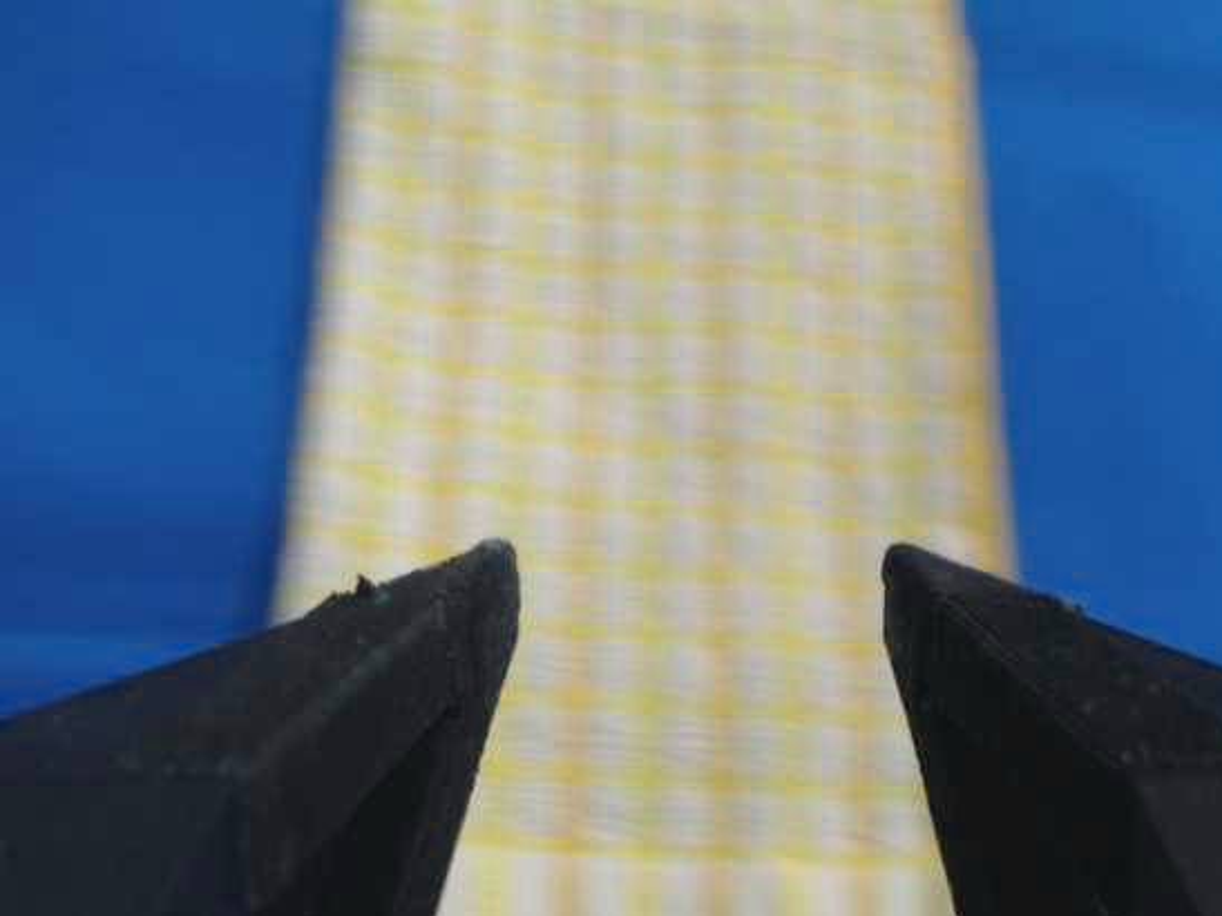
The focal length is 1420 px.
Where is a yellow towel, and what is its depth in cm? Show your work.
Position in the image: (653, 329)
Edges: (296, 485), (1001, 485)
Apparent size = 1001 - 296 = 705 px
Real size ≈ 13.6 cm
Distance = focal length × real size / apparent size = 1420 × 13.6 / 705 = 27.4 cm
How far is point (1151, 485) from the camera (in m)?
0.289
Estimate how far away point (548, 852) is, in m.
0.243
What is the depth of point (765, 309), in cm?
29.0
